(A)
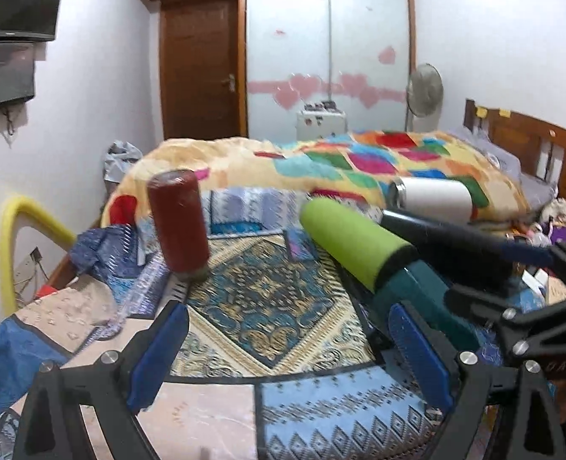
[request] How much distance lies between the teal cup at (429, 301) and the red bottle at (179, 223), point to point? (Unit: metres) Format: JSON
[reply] {"answer_m": 0.238}
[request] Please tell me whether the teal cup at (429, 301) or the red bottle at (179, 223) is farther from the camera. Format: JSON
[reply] {"answer": "red bottle"}
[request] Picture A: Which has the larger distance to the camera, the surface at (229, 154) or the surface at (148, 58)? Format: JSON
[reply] {"answer": "surface at (148, 58)"}
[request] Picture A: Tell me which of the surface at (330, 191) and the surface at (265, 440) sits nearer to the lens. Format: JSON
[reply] {"answer": "surface at (265, 440)"}
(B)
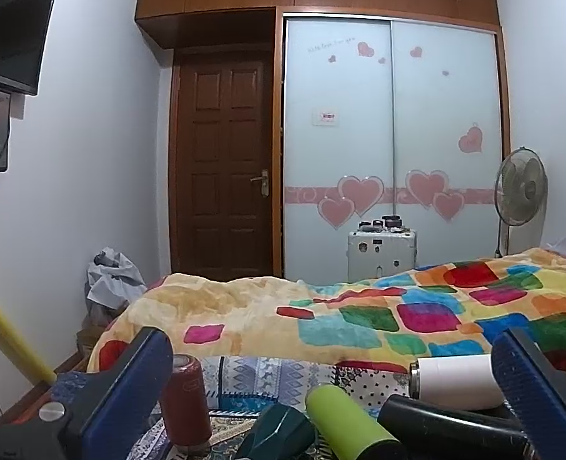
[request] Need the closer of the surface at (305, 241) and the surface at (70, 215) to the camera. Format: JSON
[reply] {"answer": "surface at (70, 215)"}
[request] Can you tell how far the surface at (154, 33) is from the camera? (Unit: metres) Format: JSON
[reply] {"answer_m": 2.533}
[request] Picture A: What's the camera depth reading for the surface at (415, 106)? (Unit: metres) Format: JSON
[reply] {"answer_m": 1.551}
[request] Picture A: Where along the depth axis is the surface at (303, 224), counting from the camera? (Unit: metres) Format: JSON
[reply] {"answer_m": 0.361}
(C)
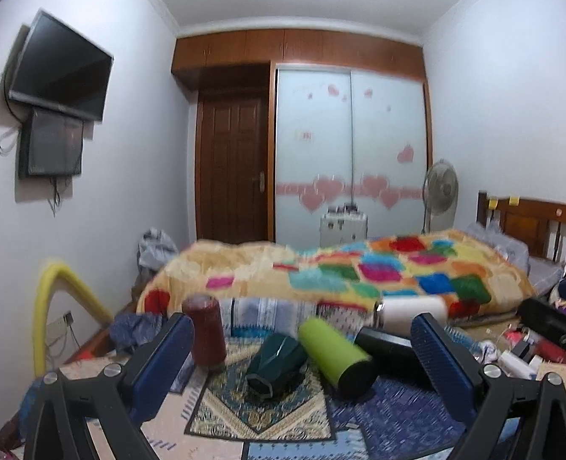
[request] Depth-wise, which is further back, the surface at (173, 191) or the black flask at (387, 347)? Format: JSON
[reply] {"answer": "surface at (173, 191)"}
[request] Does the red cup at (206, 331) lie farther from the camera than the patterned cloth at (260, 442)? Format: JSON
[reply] {"answer": true}
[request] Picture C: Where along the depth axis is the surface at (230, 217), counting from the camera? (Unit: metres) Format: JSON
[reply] {"answer_m": 2.905}
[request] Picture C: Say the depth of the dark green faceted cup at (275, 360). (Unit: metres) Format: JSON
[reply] {"answer_m": 0.321}
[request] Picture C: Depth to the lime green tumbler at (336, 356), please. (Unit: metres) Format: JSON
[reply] {"answer_m": 0.324}
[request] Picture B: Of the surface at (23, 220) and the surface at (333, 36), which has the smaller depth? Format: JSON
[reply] {"answer": "surface at (23, 220)"}
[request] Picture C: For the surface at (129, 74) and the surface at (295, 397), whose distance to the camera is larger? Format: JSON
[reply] {"answer": "surface at (129, 74)"}
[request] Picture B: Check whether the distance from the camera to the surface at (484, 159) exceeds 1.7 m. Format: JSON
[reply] {"answer": true}
